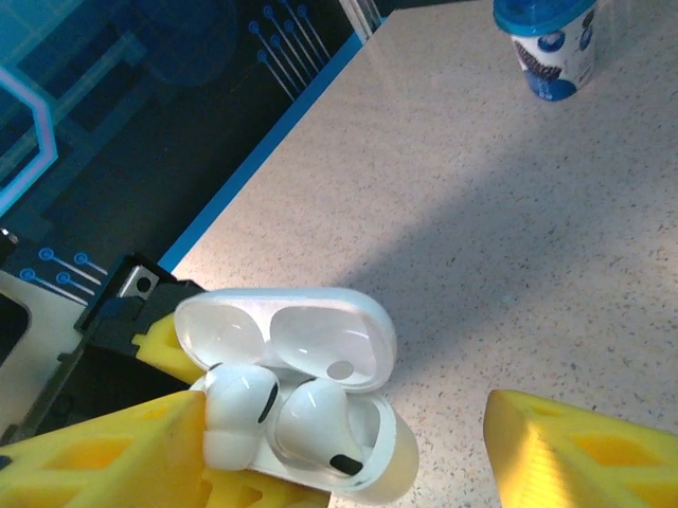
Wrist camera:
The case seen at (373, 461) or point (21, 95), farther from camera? point (21, 95)
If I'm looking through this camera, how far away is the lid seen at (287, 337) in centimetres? ~10.0 cm
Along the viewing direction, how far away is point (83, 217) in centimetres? ~60.1 cm
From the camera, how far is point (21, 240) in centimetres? ~56.2 cm
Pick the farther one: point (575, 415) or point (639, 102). point (639, 102)
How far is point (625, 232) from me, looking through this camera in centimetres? ~32.1 cm
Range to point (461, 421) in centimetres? ~30.7 cm
